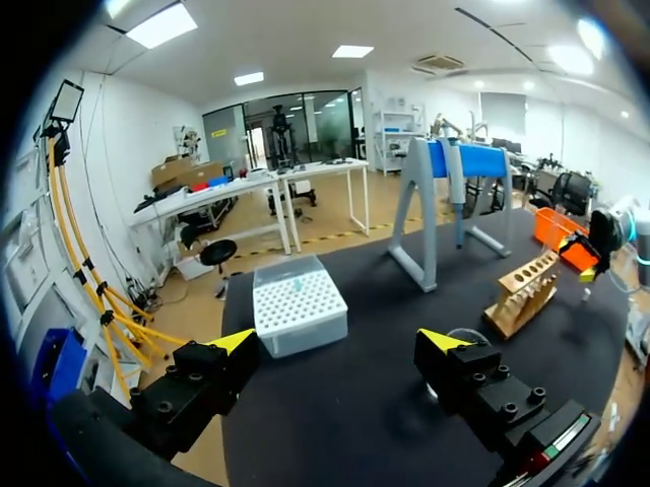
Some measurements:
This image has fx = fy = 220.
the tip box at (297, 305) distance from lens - 1.0 ft
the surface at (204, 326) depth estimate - 4.3 ft
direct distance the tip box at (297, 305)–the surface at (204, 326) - 4.8 ft
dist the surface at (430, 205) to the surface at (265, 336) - 1.1 ft
